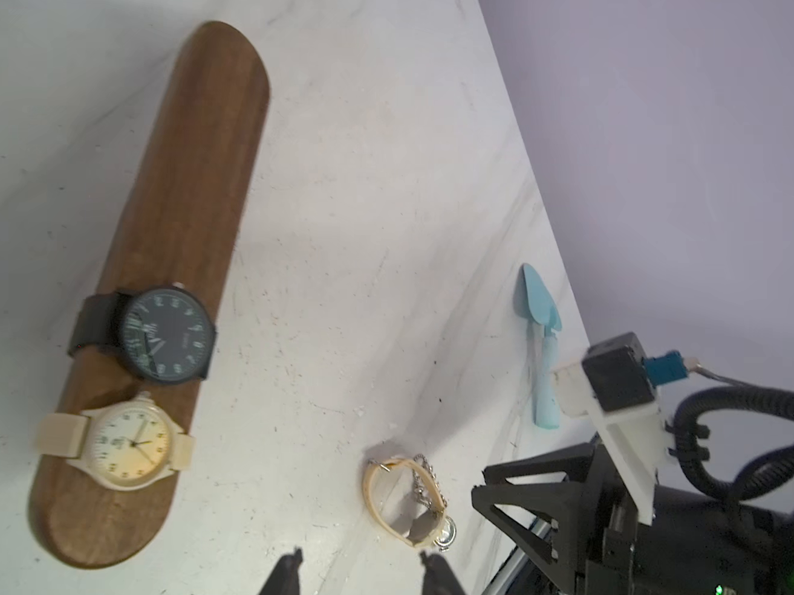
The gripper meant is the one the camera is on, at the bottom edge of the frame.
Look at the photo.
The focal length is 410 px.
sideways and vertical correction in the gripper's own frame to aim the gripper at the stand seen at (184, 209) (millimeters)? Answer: Left by 86 mm, then up by 55 mm.
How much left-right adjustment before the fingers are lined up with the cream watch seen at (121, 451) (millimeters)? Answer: Left by 94 mm.
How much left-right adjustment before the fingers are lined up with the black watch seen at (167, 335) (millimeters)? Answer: Left by 85 mm.
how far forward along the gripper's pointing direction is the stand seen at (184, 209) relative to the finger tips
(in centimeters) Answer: About 13.8 cm.
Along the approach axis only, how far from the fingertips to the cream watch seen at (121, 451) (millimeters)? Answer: About 61 mm.
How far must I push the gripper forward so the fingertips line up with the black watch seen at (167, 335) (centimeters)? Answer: About 9.6 cm.
